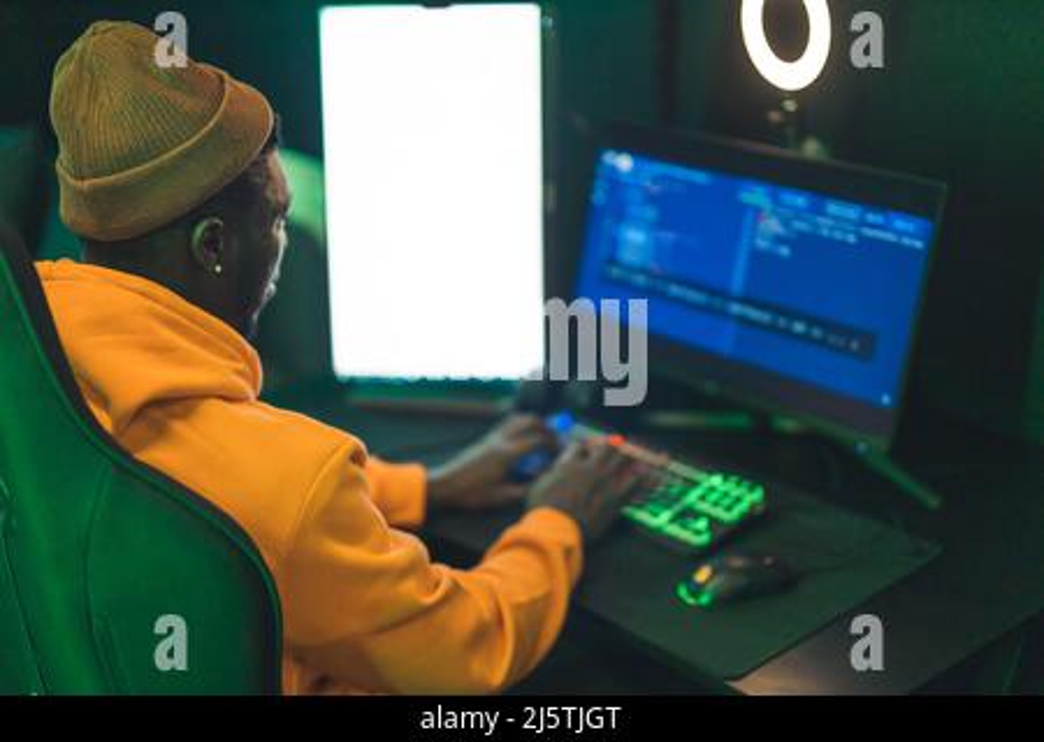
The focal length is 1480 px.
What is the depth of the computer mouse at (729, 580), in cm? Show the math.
Endpoints: (676, 594), (792, 567)
Actual size ≈ 11.8 cm
Size in pixels = √((792 − 676)² + (594 − 567)²) = 119 px
Depth = focal length × actual size ÷ size in pixels = 1480 × 11.8 ÷ 119 = 146.8 cm
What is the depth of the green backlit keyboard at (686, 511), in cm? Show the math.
Endpoints: (623, 517), (765, 491)
Actual size ≈ 15.8 cm
Size in pixels = √((765 − 623)² + (517 − 491)²) = 144 px
Depth = focal length × actual size ÷ size in pixels = 1480 × 15.8 ÷ 144 = 162.4 cm
